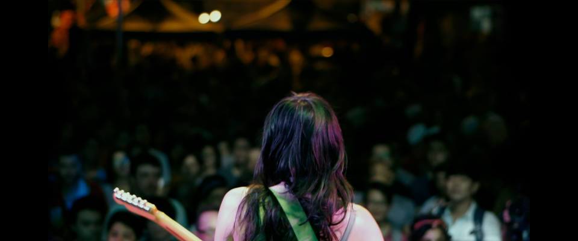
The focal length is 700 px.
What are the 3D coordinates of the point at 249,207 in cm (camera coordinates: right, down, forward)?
(-12, 27, 216)

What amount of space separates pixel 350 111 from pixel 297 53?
25.5ft

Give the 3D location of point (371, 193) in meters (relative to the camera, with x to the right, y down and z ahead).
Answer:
(0.68, 0.60, 5.75)

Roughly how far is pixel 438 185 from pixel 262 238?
177 inches

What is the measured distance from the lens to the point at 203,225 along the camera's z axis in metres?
4.95

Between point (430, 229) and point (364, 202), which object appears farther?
point (364, 202)

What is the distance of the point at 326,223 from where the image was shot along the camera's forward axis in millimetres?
2150

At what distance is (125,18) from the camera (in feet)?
40.2

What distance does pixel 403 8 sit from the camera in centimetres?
1745

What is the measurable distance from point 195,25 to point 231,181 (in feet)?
19.5

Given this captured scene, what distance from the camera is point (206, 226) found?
4910mm

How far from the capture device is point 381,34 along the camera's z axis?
1656cm

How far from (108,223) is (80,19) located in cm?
918

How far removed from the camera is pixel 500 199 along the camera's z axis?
5.61 metres

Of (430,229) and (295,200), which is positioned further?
(430,229)

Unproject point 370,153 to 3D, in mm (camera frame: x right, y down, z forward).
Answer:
(988, 405, 8453)

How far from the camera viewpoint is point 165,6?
12477 mm

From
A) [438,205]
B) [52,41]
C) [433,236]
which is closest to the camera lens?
[433,236]

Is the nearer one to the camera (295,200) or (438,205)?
(295,200)

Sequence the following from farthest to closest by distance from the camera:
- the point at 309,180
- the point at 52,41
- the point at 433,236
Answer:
the point at 52,41 → the point at 433,236 → the point at 309,180

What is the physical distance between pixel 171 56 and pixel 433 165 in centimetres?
1061

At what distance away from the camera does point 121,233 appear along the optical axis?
480 centimetres

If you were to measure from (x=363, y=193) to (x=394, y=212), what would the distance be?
70 centimetres
